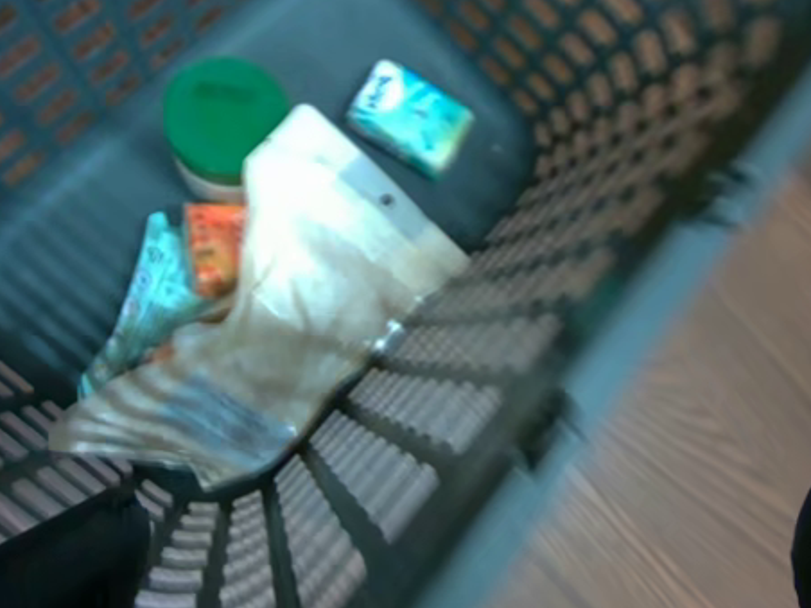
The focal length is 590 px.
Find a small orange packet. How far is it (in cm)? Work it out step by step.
Pixel: (212, 221)
Edges: (215, 205), (215, 298)
Apparent span = 298 − 205 = 93 px
Physical span ≈ 5.6 cm
Distance = focal length × physical span / apparent span = 590 × 5.6 / 93 = 35.5 cm
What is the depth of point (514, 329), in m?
0.240
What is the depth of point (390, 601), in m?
0.156
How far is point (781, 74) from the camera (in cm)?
23.0
